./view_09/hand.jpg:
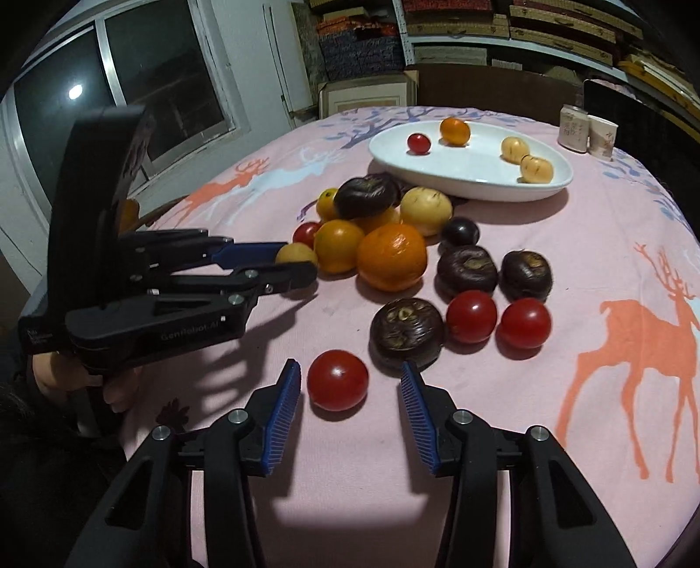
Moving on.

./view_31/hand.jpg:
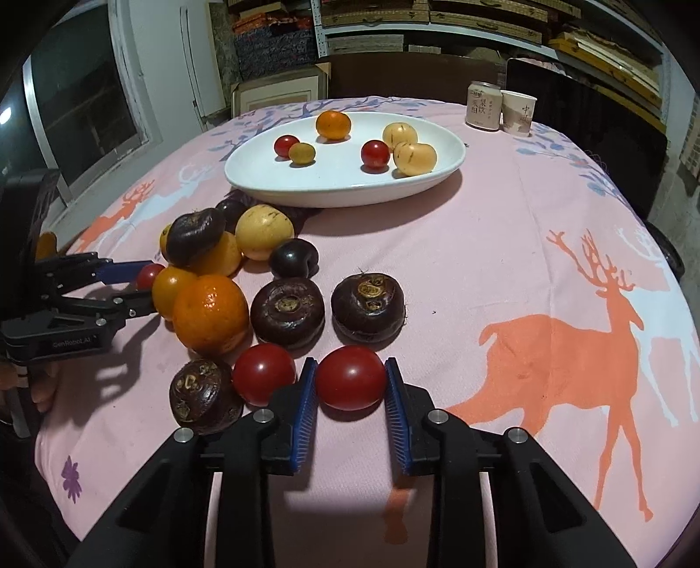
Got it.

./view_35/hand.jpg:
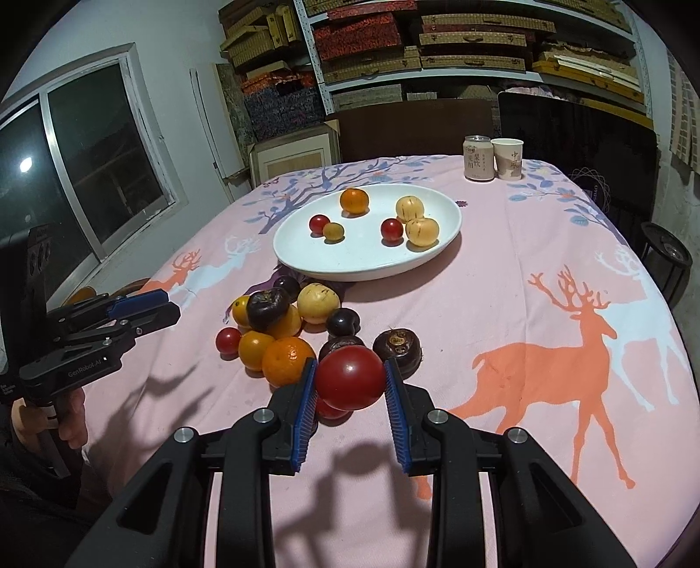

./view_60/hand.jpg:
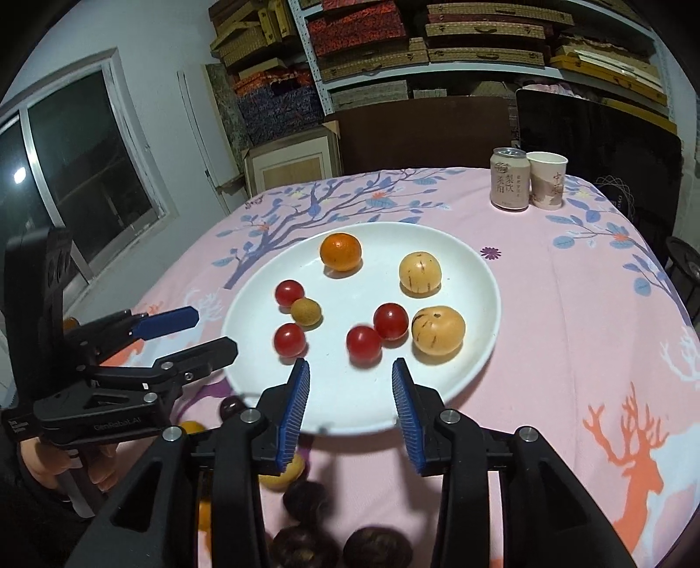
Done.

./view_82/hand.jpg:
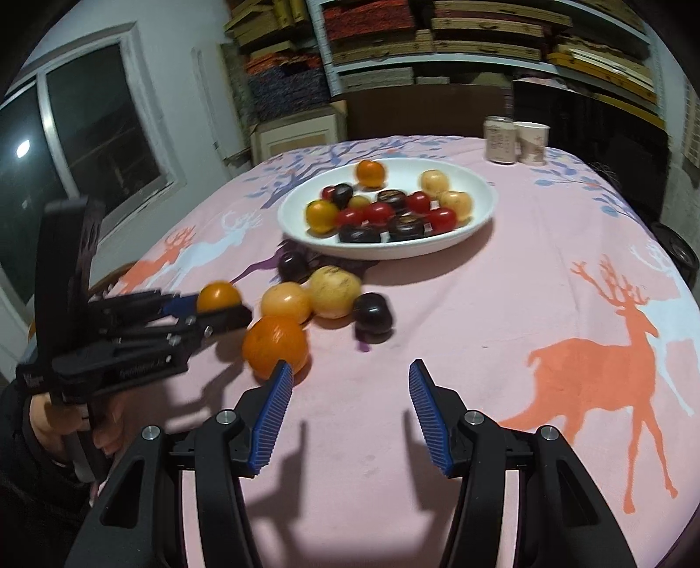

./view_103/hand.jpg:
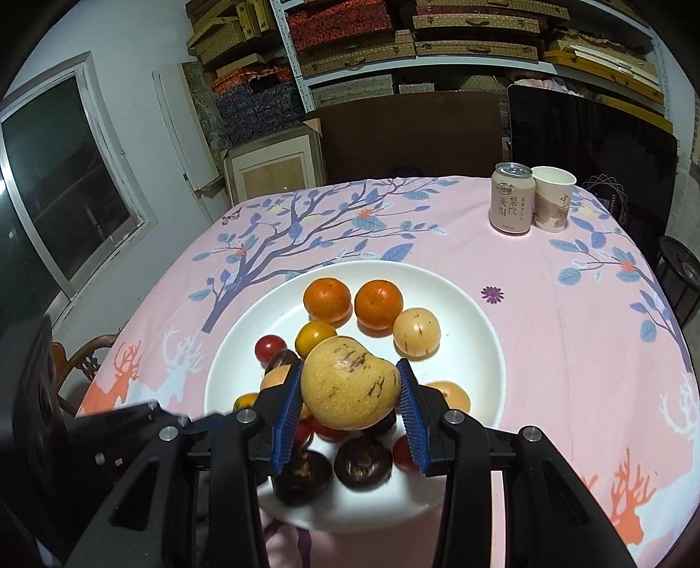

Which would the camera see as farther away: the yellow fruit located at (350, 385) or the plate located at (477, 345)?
the plate

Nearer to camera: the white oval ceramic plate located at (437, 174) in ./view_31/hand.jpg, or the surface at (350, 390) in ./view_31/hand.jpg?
the surface at (350, 390) in ./view_31/hand.jpg

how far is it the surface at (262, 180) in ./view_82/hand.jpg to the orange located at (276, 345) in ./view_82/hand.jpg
512 mm

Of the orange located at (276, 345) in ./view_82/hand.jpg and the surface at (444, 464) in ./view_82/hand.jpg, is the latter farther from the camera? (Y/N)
N

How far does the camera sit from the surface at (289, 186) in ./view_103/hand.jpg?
1294 mm

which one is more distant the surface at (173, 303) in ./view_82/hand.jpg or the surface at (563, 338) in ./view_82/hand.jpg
the surface at (173, 303) in ./view_82/hand.jpg

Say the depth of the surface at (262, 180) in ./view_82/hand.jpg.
548 mm

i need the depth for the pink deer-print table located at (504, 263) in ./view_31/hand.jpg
166 mm

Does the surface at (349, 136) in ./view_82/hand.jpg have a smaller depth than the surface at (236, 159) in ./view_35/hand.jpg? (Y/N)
Y

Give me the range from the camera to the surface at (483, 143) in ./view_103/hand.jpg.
928 mm

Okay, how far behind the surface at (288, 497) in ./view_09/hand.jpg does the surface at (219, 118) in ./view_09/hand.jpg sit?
1023 mm

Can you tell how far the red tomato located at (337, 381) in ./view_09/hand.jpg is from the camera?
118 mm

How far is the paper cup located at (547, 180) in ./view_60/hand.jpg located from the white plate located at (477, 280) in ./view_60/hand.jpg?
252 mm

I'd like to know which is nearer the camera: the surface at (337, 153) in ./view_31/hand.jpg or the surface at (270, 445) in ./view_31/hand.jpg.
the surface at (270, 445) in ./view_31/hand.jpg

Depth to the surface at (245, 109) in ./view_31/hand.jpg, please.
1230 mm

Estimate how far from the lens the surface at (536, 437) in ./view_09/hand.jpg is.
61 mm

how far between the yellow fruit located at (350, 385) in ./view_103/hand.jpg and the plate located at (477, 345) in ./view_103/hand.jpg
150 mm

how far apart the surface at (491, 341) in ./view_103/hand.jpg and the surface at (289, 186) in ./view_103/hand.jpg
1334 mm

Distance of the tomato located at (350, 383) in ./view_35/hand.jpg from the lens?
107 mm

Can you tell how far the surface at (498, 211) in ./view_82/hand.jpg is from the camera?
289 mm

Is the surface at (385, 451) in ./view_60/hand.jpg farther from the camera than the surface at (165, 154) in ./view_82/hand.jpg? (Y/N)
N

